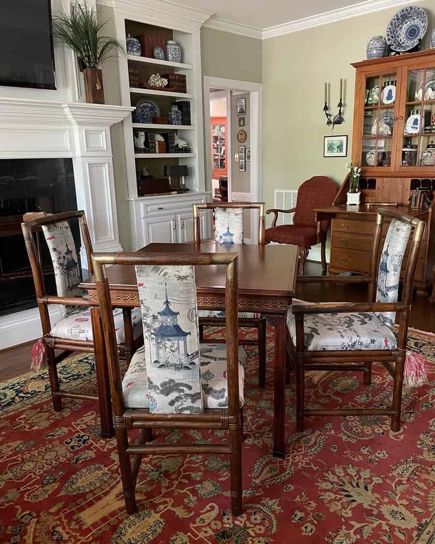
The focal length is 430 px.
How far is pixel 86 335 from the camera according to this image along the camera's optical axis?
2.12 metres

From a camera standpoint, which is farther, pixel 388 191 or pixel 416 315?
pixel 388 191

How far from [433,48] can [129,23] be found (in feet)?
9.32

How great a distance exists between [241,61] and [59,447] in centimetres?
470

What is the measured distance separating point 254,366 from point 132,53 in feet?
10.5

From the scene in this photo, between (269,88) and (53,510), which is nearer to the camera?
(53,510)

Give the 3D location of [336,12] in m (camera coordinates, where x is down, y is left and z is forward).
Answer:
(-2.73, -1.25, 4.56)

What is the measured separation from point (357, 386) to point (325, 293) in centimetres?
169

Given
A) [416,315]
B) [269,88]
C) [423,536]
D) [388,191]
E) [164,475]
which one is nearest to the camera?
[423,536]

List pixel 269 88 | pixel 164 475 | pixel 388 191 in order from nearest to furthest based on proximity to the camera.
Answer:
1. pixel 164 475
2. pixel 388 191
3. pixel 269 88

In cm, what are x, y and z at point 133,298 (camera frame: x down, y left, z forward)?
(11, 35, 181)

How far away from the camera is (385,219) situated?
395 cm

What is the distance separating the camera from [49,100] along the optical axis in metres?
3.33

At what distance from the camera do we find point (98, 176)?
149 inches

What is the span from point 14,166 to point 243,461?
270 centimetres

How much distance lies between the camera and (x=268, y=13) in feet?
15.0

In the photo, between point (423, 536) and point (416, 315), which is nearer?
point (423, 536)

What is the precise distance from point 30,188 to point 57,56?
1052 mm

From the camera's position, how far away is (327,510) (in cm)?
161

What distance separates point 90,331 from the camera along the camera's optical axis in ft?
6.96

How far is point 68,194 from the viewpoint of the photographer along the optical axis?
3701mm

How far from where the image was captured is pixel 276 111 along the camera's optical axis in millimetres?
5426

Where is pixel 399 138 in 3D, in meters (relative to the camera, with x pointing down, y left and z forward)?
(-1.26, -1.71, 4.07)
